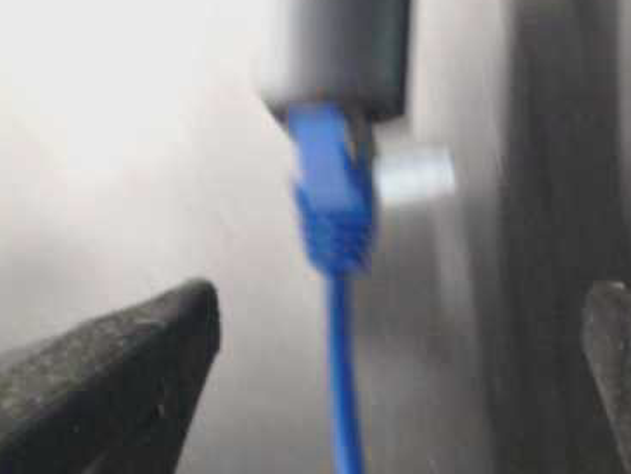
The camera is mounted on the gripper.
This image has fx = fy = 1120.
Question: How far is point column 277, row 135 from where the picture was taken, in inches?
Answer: 11.1

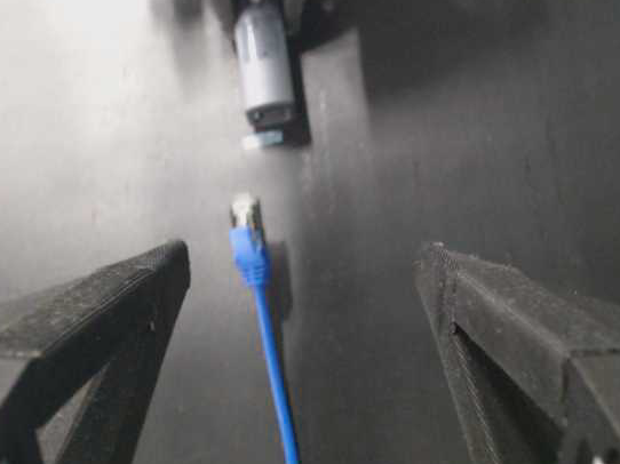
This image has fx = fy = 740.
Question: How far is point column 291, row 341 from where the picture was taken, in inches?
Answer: 12.1

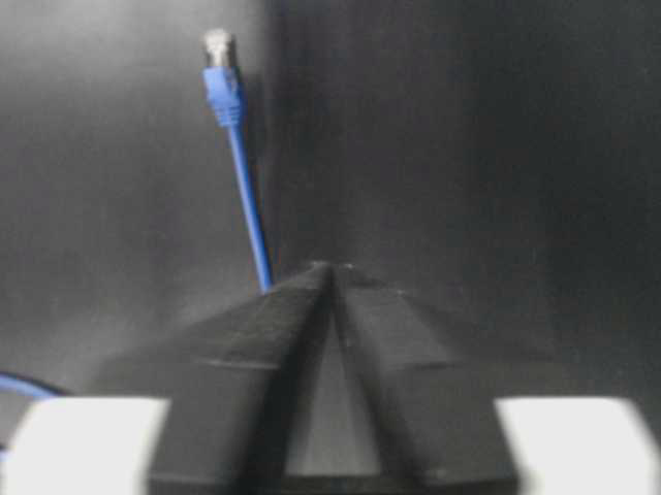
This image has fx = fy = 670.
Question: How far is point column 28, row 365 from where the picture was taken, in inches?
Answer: 11.8

